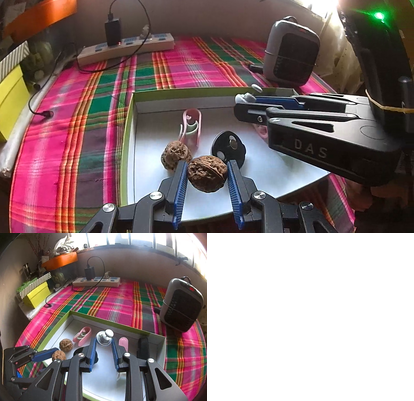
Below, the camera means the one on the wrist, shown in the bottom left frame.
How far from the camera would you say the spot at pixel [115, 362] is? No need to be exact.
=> around 8 centimeters
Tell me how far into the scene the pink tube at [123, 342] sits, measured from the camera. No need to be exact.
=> around 14 centimeters
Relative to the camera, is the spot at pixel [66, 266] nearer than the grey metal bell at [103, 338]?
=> no
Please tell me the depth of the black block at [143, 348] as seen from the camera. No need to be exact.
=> around 12 centimeters
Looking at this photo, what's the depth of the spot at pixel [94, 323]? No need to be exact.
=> around 19 centimeters
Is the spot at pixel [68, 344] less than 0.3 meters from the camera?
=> yes
